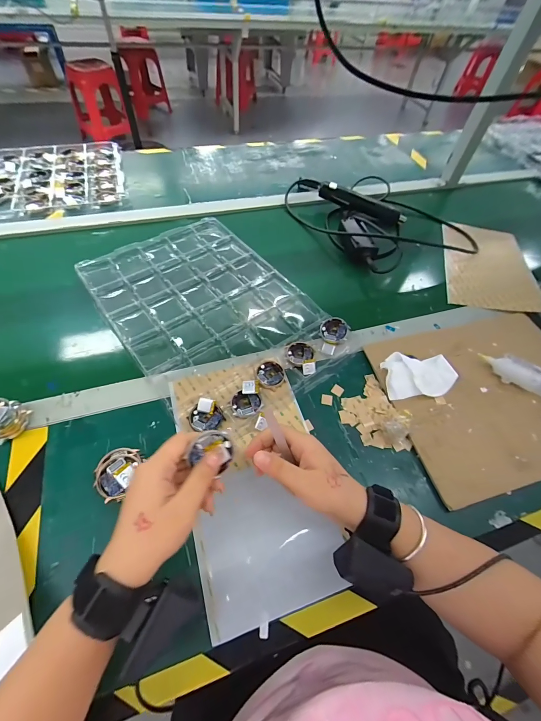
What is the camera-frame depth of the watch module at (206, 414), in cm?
40.8
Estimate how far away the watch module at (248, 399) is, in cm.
42.6
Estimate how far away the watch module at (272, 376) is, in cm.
45.3
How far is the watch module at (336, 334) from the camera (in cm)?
49.5
